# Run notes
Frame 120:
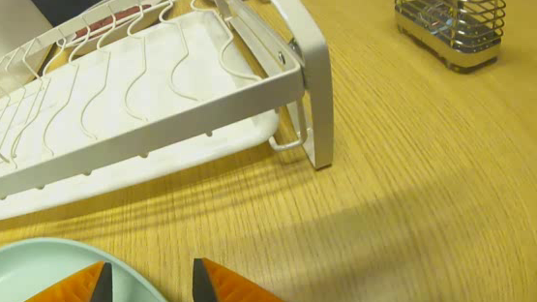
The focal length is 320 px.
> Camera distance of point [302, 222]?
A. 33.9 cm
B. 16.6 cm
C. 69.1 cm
B
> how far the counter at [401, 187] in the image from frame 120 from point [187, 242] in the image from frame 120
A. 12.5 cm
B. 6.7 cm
A
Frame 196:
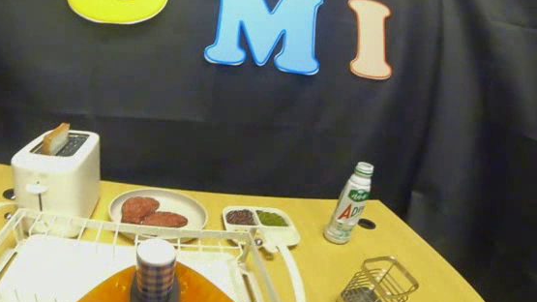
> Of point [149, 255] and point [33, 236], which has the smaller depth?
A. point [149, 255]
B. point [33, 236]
A
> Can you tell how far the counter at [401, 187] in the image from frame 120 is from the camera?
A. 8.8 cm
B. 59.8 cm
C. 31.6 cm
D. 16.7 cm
D
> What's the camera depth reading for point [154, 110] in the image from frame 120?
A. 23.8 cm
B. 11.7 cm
A
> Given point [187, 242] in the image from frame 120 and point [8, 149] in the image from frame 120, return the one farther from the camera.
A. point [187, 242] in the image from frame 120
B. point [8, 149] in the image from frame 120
B
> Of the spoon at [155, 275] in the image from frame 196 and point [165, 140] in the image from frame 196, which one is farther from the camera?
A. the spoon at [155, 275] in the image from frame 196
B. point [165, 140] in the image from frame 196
B
